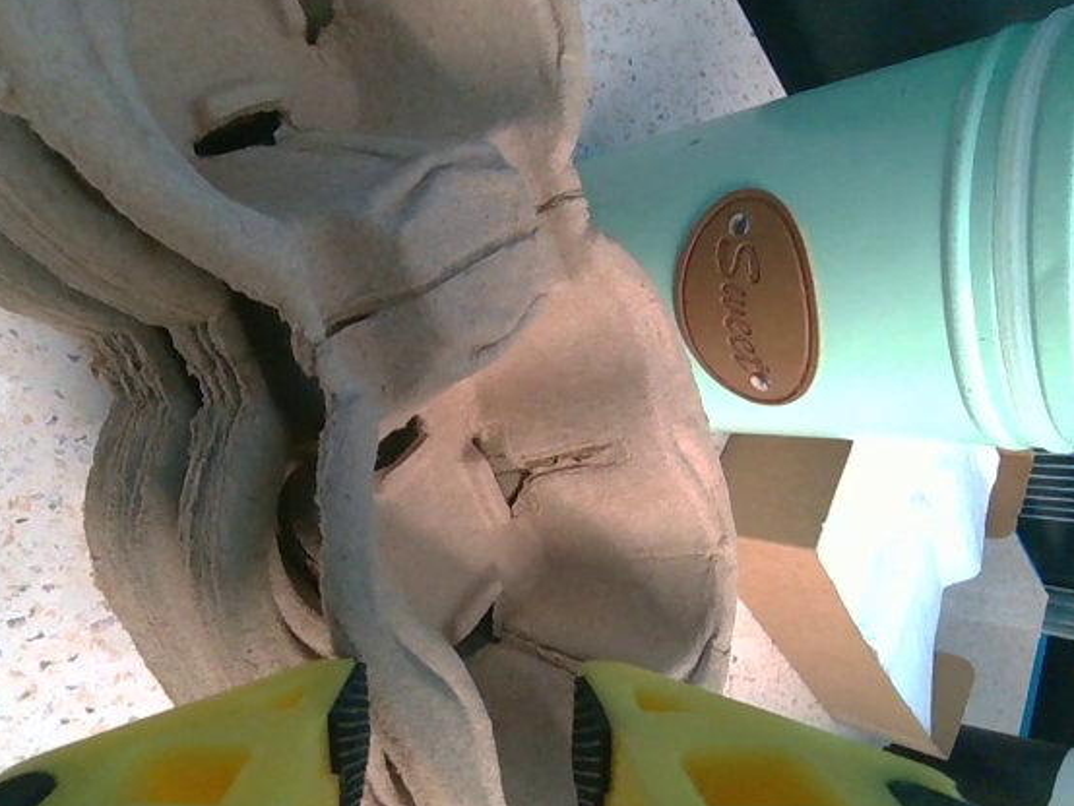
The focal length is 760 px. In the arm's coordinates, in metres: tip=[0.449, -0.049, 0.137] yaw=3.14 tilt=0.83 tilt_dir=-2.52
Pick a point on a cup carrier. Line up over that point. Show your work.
Cup carrier: pixel (419, 345)
Going straight down, the gripper lands at: (430, 681)
Gap right in the image ~ 0.006 m
Gap up in the image ~ 0.044 m
Image right, in the arm's axes = (cos(yaw), sin(yaw)) = (cos(3.14), sin(3.14)) = (-1.000, 0.002)
Image up, in the arm's axes = (-sin(yaw), cos(yaw)) = (-0.002, -1.000)
Move = gap right * image right + gap up * image up = 0.006 * (-1.000, 0.002) + 0.044 * (-0.002, -1.000) = (-0.006, -0.044) m
New position = tip + move = (0.449, -0.049) + (-0.006, -0.044) = (0.443, -0.093) m
Length of the move = sqrt((-0.006)**2 + (-0.044)**2) = 0.044 m
Lined up already (within 0.02 m)? 0.044 >= 0.02, so no
